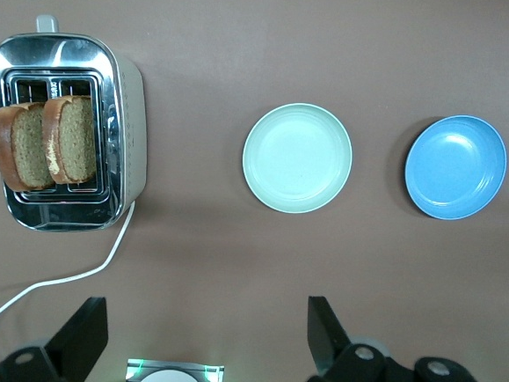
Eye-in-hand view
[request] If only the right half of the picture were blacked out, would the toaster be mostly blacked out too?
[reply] no
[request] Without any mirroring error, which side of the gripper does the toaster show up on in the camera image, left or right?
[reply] left
